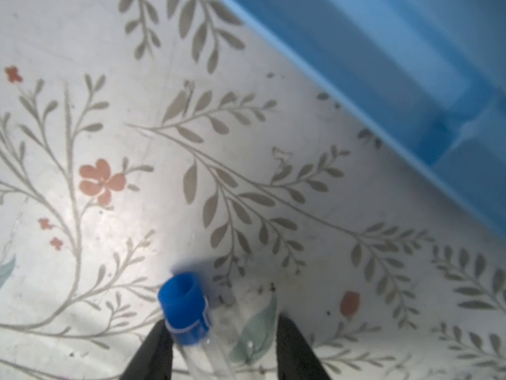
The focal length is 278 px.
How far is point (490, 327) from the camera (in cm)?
9.2
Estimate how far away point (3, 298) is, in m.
0.09
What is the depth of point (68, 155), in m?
0.08
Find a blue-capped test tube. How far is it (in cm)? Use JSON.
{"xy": [186, 311], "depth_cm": 8.3}
